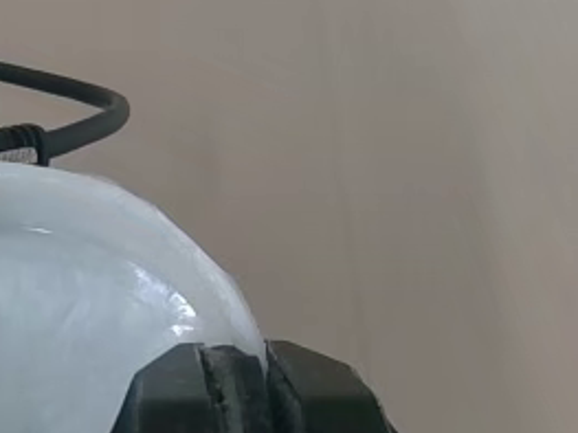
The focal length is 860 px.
1. Compute the norm of the vector from point (34, 341) to point (379, 93). Give it in inches. A rough figure will do.
Approximately 12 inches.
2. Of point (379, 93) and point (310, 409), is the latter farther from the camera?
no
3. If you measured straight from point (3, 170) to point (310, 409) with a ruler, what would you get? Give it in inches. A rough figure will do.
Roughly 2 inches in a straight line.
4. Range to point (132, 394)? Give it in inches. A rough figure will do.
The depth is 3 inches.
5. Point (335, 267) from point (53, 132), distance? Give it in inches. A rough figure will do.
Approximately 6 inches.
